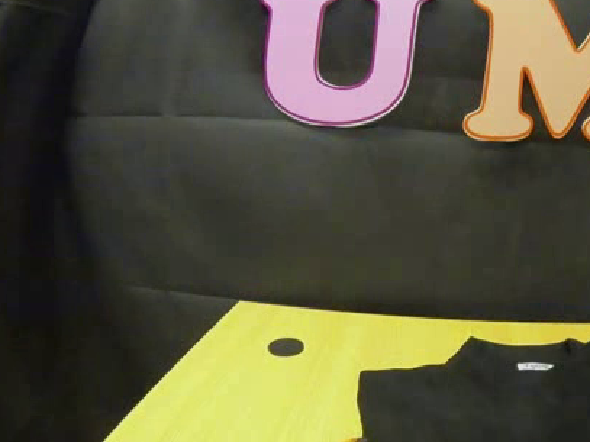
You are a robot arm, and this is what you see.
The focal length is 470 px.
far object the spot at x=492, y=284 vs the black garment located at x=531, y=420	the spot at x=492, y=284
the spot at x=258, y=205 → the black garment located at x=531, y=420 length	62.0 cm
camera range to the spot at x=258, y=205	86.4 cm
the spot at x=129, y=313 depth	102.6 cm
